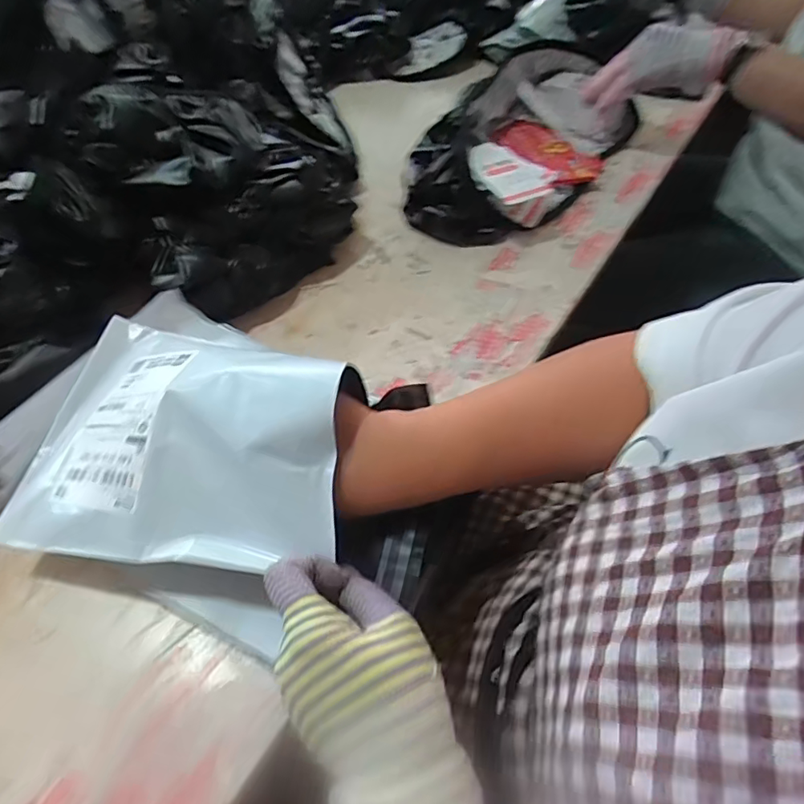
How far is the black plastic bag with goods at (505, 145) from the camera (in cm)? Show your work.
Edge pixels: (423, 234), (595, 61)
Actual size ≈ 31.8 cm
Size in the image = sqrt((595 - 423)^2 + (234 - 61)^2) = 244 px
Focal length ≈ 540 px
Depth = focal length * actual size / size in the image = 540 * 31.8 / 244 = 70.4 cm
